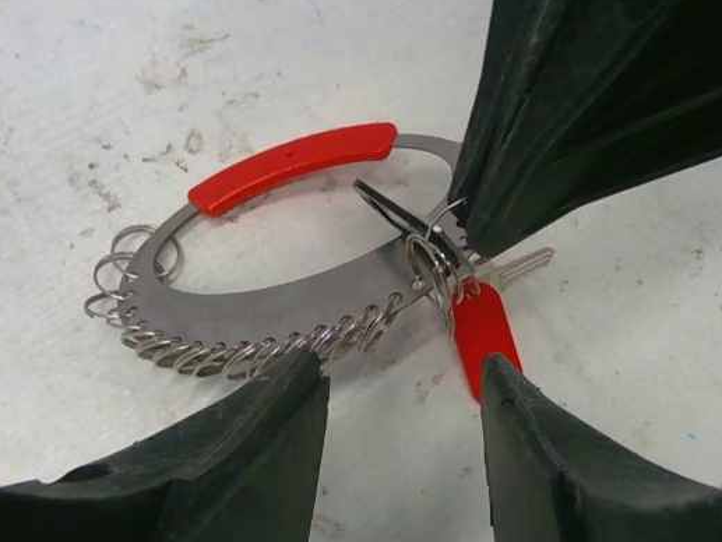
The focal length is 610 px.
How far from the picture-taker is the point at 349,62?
26.6cm

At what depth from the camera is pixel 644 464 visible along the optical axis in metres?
0.077

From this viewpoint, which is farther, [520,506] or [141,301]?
[141,301]

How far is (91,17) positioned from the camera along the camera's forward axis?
26.3cm

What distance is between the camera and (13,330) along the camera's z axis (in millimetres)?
219

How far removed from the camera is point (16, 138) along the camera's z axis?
0.794ft

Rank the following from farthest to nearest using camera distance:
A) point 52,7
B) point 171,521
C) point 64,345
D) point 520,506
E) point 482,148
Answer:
point 52,7 > point 64,345 > point 482,148 > point 520,506 > point 171,521

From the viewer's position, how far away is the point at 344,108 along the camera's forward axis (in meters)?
0.258

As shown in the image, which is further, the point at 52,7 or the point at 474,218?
the point at 52,7

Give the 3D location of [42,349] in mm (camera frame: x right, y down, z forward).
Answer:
(-109, 27, 217)

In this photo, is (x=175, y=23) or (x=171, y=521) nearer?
(x=171, y=521)

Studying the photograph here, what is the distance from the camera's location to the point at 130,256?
0.229m

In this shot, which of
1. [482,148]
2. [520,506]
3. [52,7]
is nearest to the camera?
[520,506]

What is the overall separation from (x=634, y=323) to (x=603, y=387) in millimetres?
31

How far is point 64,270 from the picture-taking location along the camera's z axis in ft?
0.744

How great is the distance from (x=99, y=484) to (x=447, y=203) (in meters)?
0.114

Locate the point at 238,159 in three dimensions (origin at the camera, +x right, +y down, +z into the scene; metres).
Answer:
(-0.048, -0.044, 0.247)

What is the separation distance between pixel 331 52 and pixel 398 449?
0.169 metres

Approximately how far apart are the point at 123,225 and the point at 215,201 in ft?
0.117

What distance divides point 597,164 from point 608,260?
0.117 metres

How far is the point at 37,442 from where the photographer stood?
0.680 feet

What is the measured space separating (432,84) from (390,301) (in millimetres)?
126

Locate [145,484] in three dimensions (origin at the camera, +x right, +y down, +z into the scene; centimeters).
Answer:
(-2.4, 2.4, 6.9)
